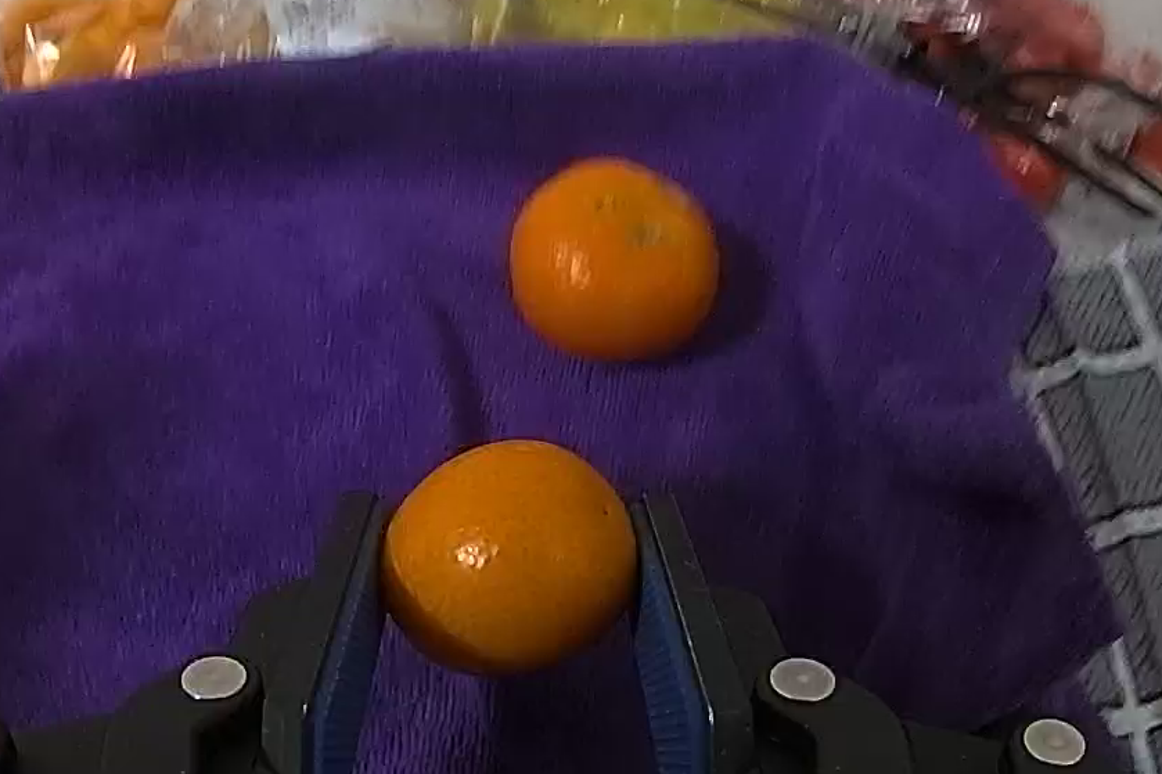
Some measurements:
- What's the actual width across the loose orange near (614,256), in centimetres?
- approx. 4.2 cm
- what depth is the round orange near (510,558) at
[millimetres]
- approx. 99 mm
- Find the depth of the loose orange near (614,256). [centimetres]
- approx. 16.0 cm
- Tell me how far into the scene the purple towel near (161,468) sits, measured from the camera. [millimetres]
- approx. 167 mm
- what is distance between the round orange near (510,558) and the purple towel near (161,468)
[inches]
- approx. 3.9 in
